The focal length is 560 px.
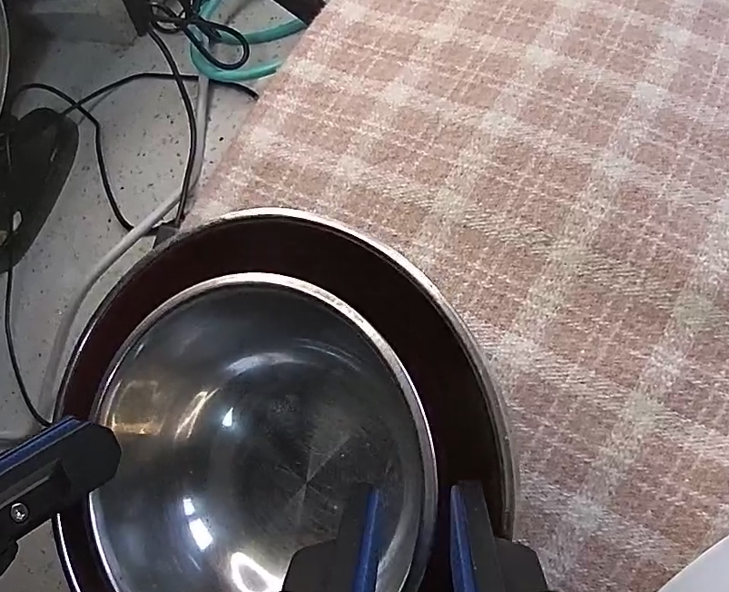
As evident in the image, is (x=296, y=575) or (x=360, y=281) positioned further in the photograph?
(x=360, y=281)

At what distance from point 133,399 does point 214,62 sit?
211 millimetres

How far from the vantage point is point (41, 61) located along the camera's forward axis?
1.463 feet

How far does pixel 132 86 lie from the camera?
36.4 cm

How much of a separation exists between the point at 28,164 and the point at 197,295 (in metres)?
0.313

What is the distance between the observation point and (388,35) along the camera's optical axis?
0.247 meters

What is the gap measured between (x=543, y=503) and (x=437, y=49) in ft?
0.636

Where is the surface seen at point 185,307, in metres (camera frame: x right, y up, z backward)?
(-0.052, -0.003, -0.157)

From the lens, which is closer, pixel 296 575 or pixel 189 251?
pixel 296 575

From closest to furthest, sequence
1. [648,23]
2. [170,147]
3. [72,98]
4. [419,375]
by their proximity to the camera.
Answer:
[419,375] → [648,23] → [170,147] → [72,98]

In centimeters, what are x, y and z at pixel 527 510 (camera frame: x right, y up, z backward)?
(5.3, -7.1, -17.0)

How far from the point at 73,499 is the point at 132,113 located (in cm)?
29.4

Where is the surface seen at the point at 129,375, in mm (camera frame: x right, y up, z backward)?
(-73, -23, -162)

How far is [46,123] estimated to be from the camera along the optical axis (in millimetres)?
370

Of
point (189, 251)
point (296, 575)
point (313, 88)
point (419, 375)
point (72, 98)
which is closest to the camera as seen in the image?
point (296, 575)

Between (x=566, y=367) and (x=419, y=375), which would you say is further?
(x=566, y=367)

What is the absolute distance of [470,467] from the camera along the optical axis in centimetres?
11.7

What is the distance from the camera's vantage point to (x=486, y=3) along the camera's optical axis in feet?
0.771

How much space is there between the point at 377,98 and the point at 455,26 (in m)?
0.052

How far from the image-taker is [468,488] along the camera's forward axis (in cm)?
11.1

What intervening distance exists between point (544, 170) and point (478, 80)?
53 millimetres

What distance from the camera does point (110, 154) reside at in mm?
348

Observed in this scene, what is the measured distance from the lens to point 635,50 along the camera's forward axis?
202 millimetres
